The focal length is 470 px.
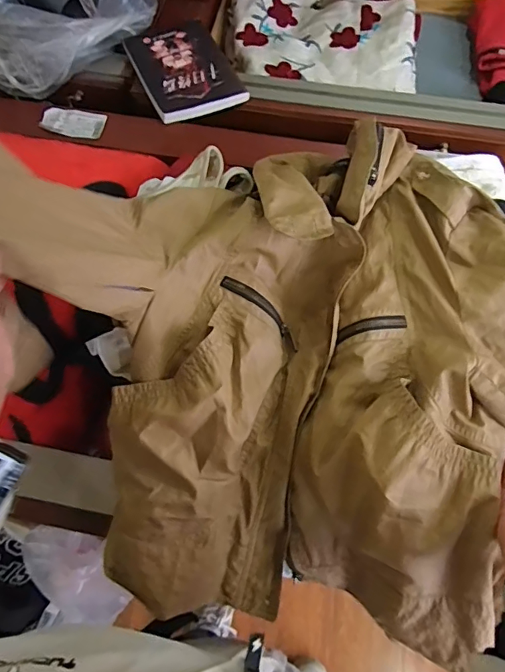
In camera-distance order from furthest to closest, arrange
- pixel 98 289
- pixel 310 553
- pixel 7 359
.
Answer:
pixel 310 553 > pixel 98 289 > pixel 7 359

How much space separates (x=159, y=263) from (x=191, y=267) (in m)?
0.033

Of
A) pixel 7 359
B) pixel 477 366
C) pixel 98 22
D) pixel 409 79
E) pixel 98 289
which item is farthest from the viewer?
pixel 409 79

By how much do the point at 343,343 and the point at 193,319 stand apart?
0.147 meters

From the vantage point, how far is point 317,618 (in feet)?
4.070

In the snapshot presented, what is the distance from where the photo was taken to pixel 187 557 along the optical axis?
0.451 metres

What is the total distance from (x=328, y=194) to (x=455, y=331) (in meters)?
0.196

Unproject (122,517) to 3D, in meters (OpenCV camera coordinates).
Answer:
(-0.124, 0.171, 0.453)

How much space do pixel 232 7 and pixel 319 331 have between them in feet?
2.518

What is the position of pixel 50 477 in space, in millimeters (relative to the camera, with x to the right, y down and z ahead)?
(-218, 152, 510)

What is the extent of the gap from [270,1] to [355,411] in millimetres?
856

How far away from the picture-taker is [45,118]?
0.695m

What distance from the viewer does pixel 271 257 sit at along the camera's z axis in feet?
1.562

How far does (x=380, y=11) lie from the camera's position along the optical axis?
880 mm

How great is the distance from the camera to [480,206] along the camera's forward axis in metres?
0.483

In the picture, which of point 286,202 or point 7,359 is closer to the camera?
point 7,359

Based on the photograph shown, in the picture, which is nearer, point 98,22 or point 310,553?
point 310,553

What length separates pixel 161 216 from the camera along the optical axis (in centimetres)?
46.7

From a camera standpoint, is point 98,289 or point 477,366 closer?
point 98,289

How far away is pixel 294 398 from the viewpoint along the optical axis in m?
0.454

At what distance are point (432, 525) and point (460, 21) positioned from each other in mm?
1084

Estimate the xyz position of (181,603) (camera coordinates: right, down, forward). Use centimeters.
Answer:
(-6.7, 25.2, 45.9)

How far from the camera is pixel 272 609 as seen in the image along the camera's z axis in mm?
483
